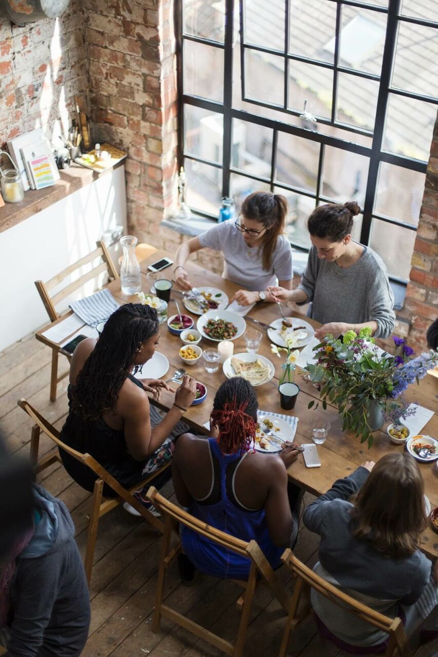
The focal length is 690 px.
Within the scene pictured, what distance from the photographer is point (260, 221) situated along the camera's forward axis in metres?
3.53

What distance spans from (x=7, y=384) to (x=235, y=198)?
1.96 meters

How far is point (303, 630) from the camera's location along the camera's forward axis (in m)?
2.95

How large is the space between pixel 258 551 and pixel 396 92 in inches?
104

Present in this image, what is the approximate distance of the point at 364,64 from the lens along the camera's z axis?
384cm

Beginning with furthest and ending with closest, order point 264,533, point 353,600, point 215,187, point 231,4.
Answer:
point 215,187, point 231,4, point 264,533, point 353,600

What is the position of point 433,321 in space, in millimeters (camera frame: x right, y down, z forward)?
(1270, -44, 4082)

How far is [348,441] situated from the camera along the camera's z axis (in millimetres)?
2855

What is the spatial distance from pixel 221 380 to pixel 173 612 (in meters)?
1.00

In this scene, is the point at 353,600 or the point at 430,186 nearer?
the point at 353,600

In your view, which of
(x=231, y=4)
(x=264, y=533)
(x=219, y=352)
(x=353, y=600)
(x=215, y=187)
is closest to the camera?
(x=353, y=600)

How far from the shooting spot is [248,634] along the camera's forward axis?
2936 millimetres

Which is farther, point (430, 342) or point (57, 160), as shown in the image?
point (57, 160)

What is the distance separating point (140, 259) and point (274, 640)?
2798mm

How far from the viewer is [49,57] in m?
4.27

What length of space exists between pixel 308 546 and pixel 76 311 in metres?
1.61

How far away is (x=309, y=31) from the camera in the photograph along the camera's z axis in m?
3.92

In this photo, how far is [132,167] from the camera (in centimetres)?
486

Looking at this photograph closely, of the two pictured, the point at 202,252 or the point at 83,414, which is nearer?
the point at 83,414

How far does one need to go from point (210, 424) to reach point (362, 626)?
913 millimetres

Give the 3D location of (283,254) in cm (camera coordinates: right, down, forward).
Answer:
(35, -40, 373)

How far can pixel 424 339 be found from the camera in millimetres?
4207

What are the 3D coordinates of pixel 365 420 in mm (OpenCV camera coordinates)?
(580, 362, 2725)
